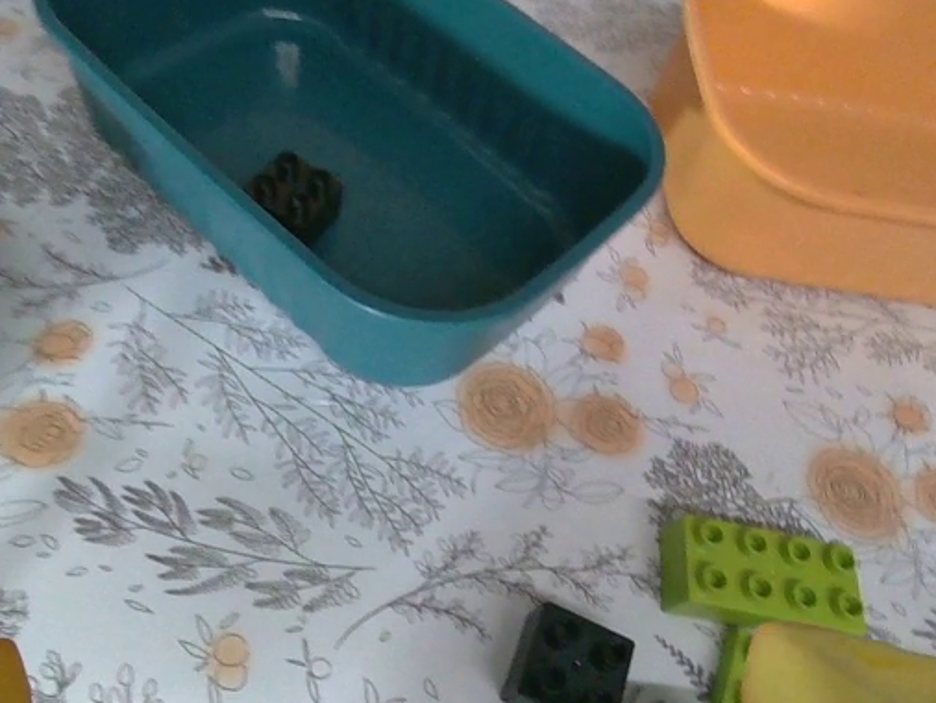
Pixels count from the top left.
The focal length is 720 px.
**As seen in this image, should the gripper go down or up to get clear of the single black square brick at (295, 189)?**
Down.

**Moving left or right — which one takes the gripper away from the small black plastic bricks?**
Left.

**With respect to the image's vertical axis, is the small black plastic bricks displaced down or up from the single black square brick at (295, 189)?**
Down.

